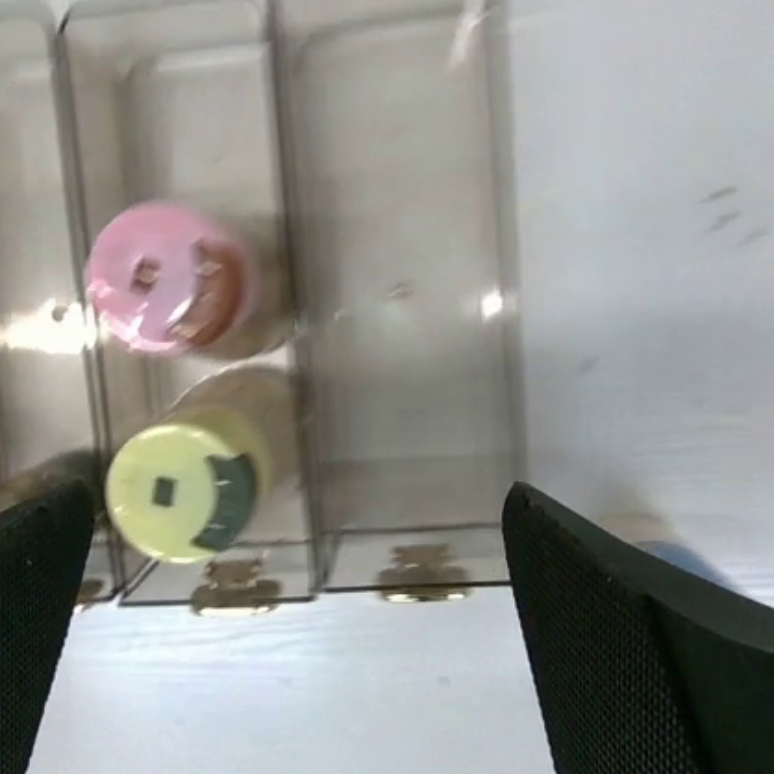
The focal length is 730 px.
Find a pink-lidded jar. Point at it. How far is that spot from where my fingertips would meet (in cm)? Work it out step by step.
Where the fingertips would meet: at (295, 497), depth ≈ 14.9 cm
Pink-lidded jar: at (173, 284), depth ≈ 22.2 cm
Forward = object depth - fingertip depth = 22.2 - 14.9 = 7.3 cm
Right of the fingertips ≈ -4.0 cm
Down from the fingertips ≈ -5.6 cm
Total distance = √(forward² + right² + down²) = √(7.3² + (-4.0)² + (-5.6)²) = 10.0 cm
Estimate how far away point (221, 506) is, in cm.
23.0
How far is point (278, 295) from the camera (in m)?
0.319
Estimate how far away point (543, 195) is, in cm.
31.1
